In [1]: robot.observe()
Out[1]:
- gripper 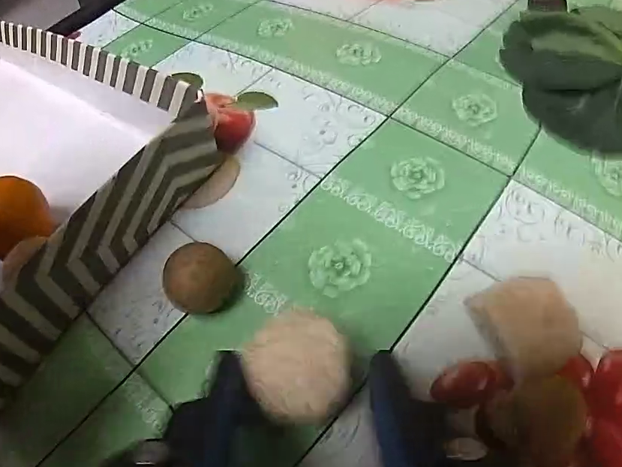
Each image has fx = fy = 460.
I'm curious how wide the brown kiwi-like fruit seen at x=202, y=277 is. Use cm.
2.4 centimeters.
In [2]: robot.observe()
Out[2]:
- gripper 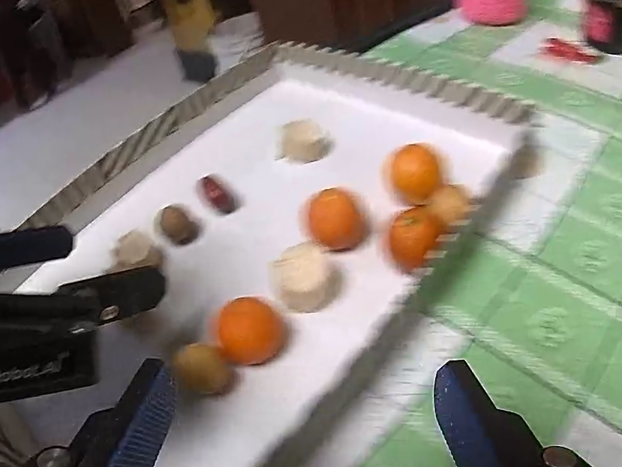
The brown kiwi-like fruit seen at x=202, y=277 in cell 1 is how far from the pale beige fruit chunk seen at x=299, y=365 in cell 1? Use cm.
4.0 centimeters.
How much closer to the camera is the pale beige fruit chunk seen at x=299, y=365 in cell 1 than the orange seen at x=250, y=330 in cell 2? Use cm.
8.1 centimeters.
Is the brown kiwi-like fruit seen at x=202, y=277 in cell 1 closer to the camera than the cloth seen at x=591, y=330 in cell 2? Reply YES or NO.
YES.
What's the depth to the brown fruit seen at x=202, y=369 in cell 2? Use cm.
18.8 centimeters.
